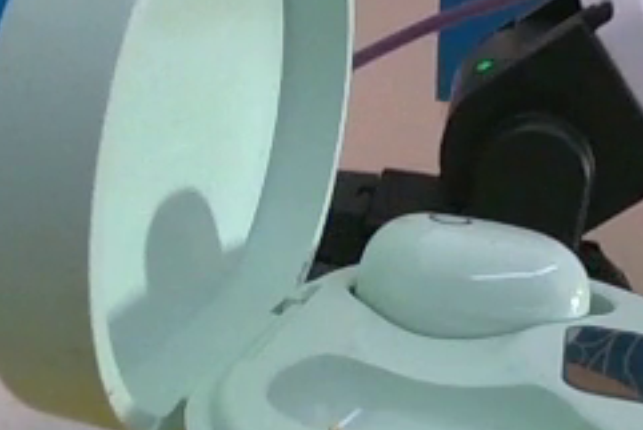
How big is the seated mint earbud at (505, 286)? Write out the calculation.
Real size: about 2.1 cm
Edges: (361, 262), (587, 300)
Apparent size = sqrt((587 - 361)^2 + (300 - 262)^2) = 229 px
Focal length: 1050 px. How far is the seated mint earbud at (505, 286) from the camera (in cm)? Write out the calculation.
Depth = focal length * real size / apparent size = 1050 * 2.1 / 229 = 9.6 cm
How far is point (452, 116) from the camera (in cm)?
30.9
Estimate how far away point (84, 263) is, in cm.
7.1
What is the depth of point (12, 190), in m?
0.072
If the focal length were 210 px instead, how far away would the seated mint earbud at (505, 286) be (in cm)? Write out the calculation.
Depth = focal length * real size / apparent size = 210 * 2.1 / 229 = 1.9 cm
